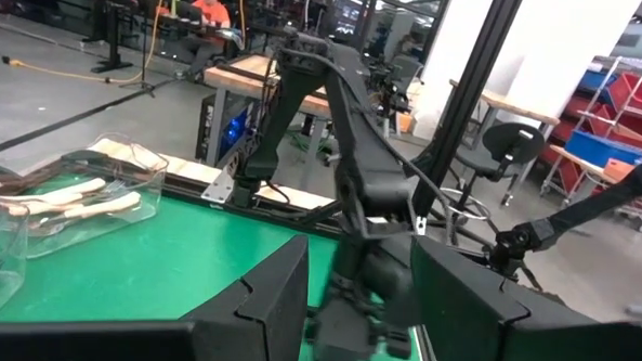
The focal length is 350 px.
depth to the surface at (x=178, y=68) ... 14.4 feet.
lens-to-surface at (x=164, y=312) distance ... 1.6 feet.
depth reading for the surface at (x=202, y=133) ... 8.5 feet.
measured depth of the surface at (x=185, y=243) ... 2.0 feet.
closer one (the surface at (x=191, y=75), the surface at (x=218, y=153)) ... The surface at (x=218, y=153).
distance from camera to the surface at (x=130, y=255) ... 1.8 feet.
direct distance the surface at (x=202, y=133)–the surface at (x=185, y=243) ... 6.9 feet.
